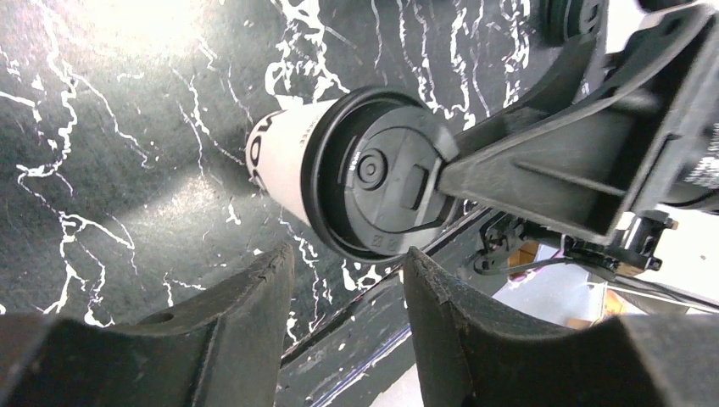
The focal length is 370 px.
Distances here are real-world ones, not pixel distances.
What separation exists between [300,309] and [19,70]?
234 mm

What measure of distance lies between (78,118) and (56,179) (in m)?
0.034

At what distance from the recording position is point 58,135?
18.7 cm

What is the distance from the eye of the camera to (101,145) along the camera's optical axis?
0.199 metres

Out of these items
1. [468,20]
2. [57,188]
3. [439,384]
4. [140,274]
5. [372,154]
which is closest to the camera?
[439,384]

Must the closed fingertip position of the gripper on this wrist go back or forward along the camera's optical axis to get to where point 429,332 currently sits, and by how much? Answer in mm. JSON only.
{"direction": "back", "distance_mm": 48}

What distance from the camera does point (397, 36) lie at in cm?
30.3

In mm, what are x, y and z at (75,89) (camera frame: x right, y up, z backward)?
(-143, 61, -186)

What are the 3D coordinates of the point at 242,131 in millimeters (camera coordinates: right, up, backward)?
(-74, 50, -244)

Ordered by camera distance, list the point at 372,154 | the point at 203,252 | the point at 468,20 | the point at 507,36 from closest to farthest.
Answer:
the point at 372,154 < the point at 203,252 < the point at 468,20 < the point at 507,36

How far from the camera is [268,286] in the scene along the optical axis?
0.107 metres

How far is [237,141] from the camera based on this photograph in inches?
9.59

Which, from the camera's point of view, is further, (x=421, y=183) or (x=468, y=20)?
(x=468, y=20)

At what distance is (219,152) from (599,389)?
23.6 cm

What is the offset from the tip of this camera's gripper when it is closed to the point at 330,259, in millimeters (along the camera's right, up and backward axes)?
(-17, -27, -166)

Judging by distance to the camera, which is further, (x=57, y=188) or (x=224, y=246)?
(x=224, y=246)

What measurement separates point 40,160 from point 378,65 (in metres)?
0.233

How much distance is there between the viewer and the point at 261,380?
0.330 ft

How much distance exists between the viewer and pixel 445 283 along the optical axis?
99mm

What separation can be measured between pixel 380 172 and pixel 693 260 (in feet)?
1.278

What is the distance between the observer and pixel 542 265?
0.500 metres

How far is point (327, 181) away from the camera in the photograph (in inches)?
6.13

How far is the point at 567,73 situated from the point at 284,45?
0.587ft

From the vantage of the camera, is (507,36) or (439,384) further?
(507,36)

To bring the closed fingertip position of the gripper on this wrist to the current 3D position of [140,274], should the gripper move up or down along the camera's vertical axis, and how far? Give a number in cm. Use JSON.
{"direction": "down", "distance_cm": 2.4}

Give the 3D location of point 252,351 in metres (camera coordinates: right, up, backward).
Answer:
(-0.025, -0.036, -0.091)

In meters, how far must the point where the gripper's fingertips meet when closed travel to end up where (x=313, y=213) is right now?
0.024
